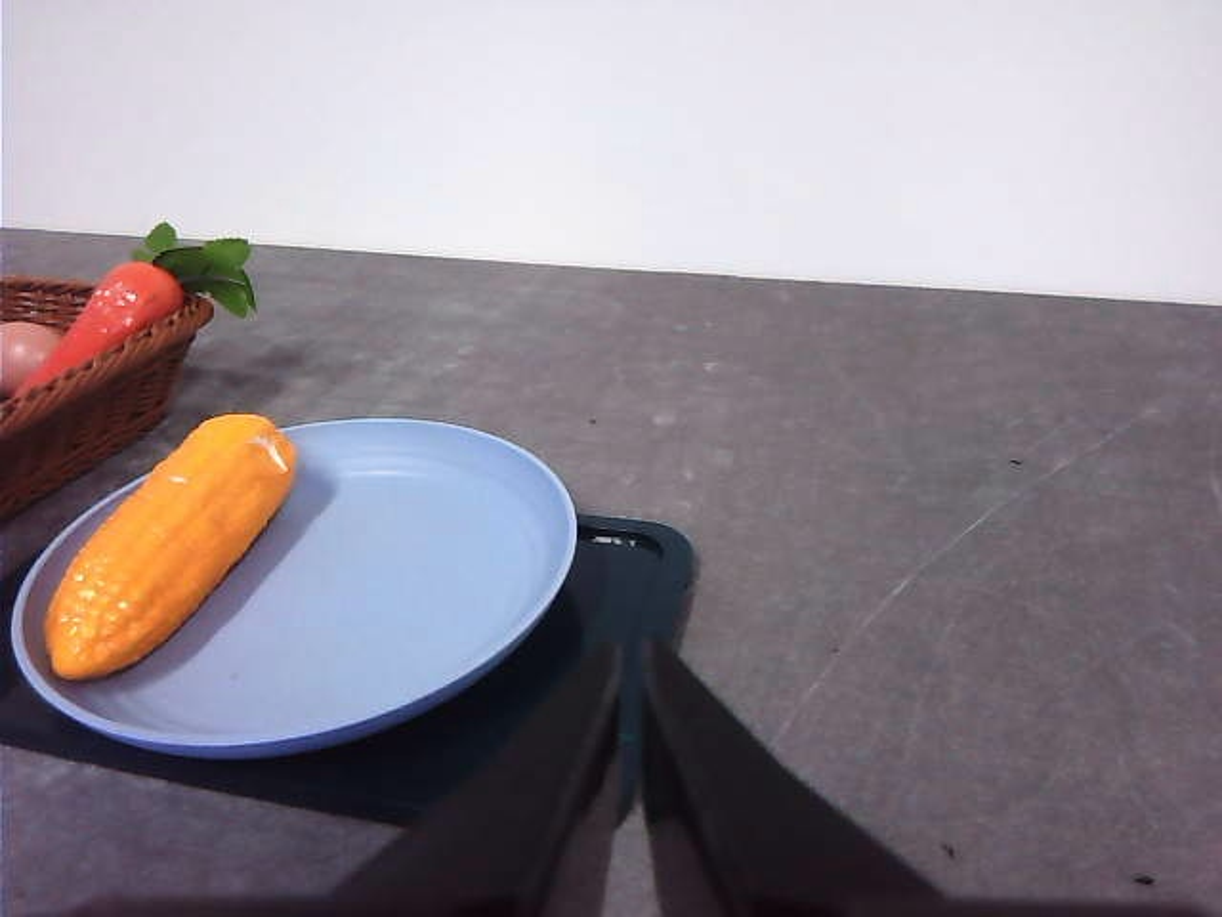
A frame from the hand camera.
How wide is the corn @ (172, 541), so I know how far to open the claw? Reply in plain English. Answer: Edge to edge, the corn @ (172, 541) spans 44 millimetres.
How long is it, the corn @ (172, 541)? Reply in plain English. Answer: Judging from the image, the corn @ (172, 541) is about 128 millimetres long.
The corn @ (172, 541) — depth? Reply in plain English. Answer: The range from the camera to the corn @ (172, 541) is 308 millimetres.
